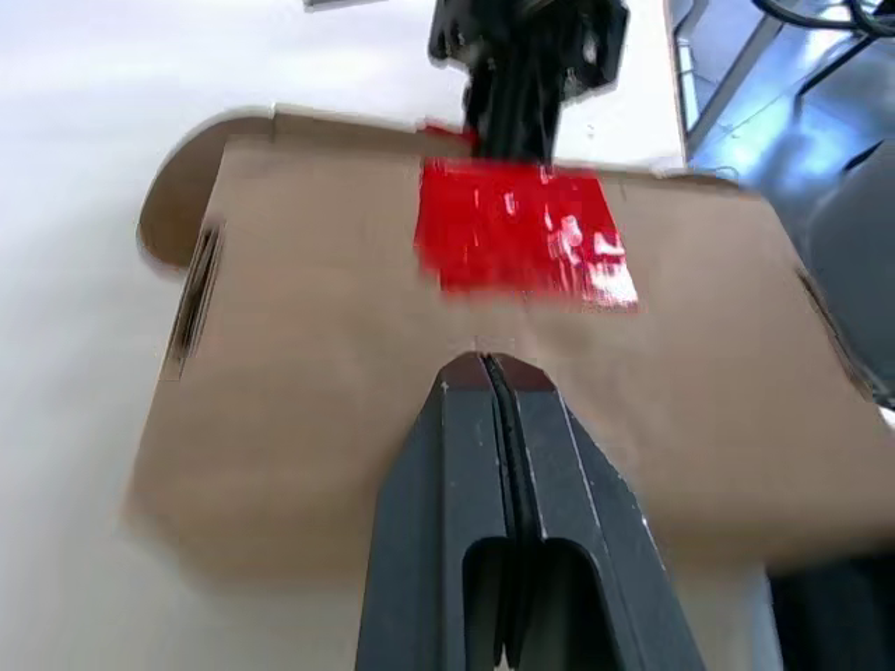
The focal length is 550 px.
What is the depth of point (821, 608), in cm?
13.2
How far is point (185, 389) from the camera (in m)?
0.099
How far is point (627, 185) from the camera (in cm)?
15.4
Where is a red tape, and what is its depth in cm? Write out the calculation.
Position in the image: (523, 229)
Endpoints: (418, 221), (621, 242)
Span in the image = √((621 - 418)² + (242 - 221)²) = 204 px
Actual span ≈ 5.1 cm
Depth = focal length × actual span / span in the image = 550 × 5.1 / 204 = 13.8 cm
